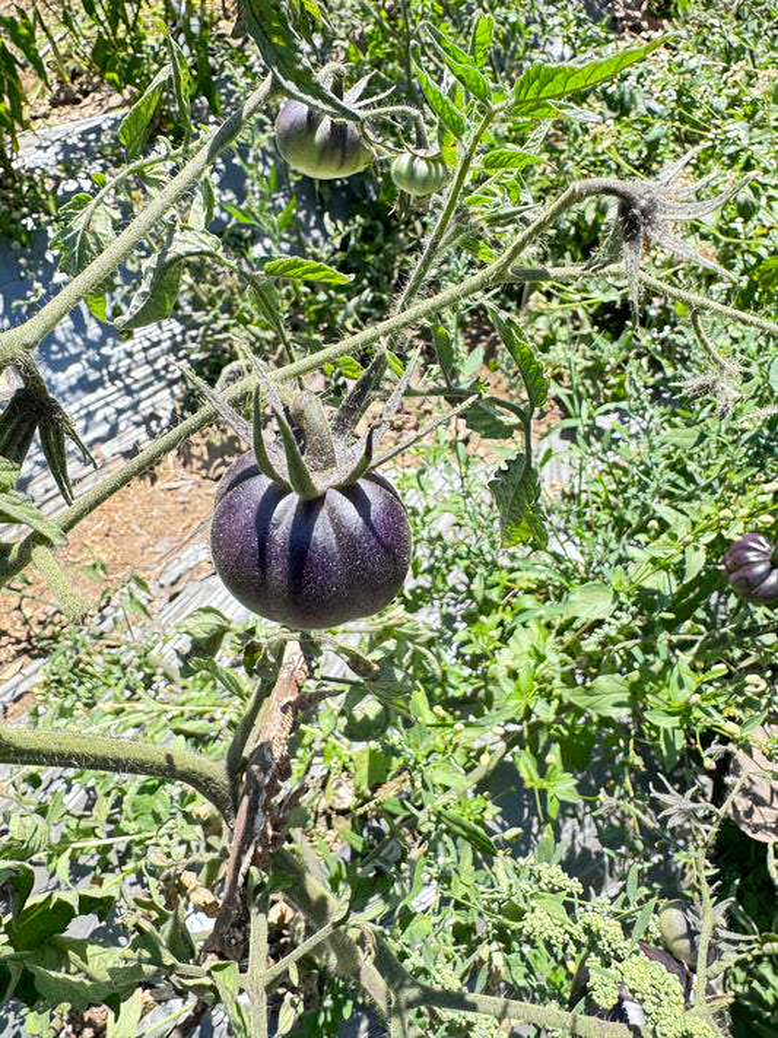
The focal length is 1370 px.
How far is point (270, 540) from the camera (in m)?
0.441
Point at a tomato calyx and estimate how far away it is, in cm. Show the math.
Pixel: (321, 437)
Edges: (257, 464), (406, 386)
Size in the image = sqrt((406 - 257)**2 + (464 - 386)**2) = 168 px
Actual size ~ 5.5 cm
Distance from the camera = focal length * actual size / size in the image = 1370 * 5.5 / 168 = 44.9 cm
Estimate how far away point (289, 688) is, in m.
0.541
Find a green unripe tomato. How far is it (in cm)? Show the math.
Pixel: (320, 143)
Edges: (276, 121), (365, 165)
Size in the image = sqrt((365 - 276)**2 + (165 - 121)**2) = 99 px
Actual size ~ 4.7 cm
Distance from the camera = focal length * actual size / size in the image = 1370 * 4.7 / 99 = 65.0 cm
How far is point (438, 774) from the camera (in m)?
0.646
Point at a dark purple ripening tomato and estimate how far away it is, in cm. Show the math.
Pixel: (308, 546)
Edges: (210, 530), (407, 564)
Size in the image = sqrt((407 - 210)**2 + (564 - 530)**2) = 200 px
Actual size ~ 6.5 cm
Distance from the camera = focal length * actual size / size in the image = 1370 * 6.5 / 200 = 44.5 cm
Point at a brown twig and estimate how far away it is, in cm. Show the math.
Pixel: (264, 790)
Edges: (221, 954), (299, 647)
Size in the image = sqrt((299 - 221)**2 + (954 - 647)**2) = 317 px
Actual size ~ 12.3 cm
Distance from the camera = focal length * actual size / size in the image = 1370 * 12.3 / 317 = 53.2 cm
